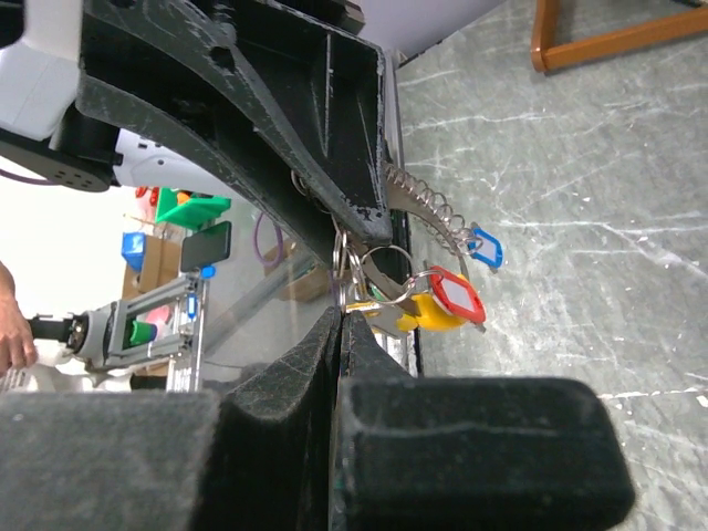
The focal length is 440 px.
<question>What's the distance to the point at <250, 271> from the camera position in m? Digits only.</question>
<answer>0.790</answer>
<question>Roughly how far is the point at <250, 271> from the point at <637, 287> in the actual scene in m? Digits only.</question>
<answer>0.602</answer>
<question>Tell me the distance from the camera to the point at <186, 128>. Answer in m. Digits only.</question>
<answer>0.167</answer>
